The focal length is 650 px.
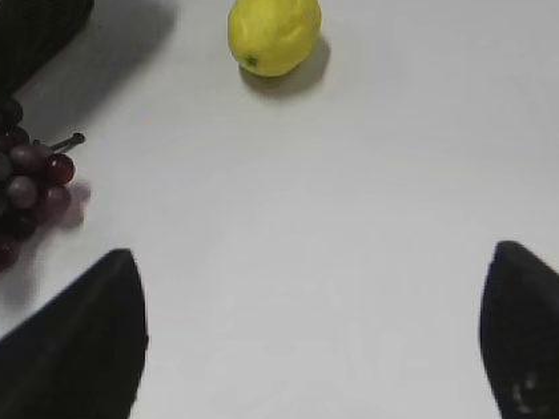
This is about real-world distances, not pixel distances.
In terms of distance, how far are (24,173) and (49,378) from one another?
0.999 ft

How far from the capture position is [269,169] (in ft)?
1.35

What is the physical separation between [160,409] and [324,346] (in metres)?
0.09

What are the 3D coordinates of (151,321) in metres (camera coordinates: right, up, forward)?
(-0.068, -0.059, 0.358)

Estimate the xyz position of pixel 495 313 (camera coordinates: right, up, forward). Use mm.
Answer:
(38, -18, 114)

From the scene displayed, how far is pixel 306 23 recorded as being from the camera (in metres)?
0.42

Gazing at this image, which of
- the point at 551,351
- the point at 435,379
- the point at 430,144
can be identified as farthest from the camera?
the point at 430,144

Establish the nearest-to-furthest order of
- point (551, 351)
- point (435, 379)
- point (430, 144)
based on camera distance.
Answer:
point (551, 351), point (435, 379), point (430, 144)

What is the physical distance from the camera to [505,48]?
18.62 inches

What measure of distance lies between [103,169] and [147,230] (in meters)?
0.05

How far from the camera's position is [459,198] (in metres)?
0.40

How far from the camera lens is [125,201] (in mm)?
398

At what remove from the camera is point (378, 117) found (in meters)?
0.44

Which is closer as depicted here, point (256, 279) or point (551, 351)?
point (551, 351)

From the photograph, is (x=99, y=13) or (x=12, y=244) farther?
(x=99, y=13)

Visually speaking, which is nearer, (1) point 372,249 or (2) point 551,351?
(2) point 551,351

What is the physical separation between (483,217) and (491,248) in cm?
2.1

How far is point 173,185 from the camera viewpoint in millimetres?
405

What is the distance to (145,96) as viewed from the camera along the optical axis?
0.44 metres

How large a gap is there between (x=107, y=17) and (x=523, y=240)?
333mm

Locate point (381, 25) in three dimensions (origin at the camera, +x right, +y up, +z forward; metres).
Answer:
(0.077, 0.140, 0.486)

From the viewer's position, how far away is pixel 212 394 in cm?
33.7

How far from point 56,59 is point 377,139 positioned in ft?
0.75
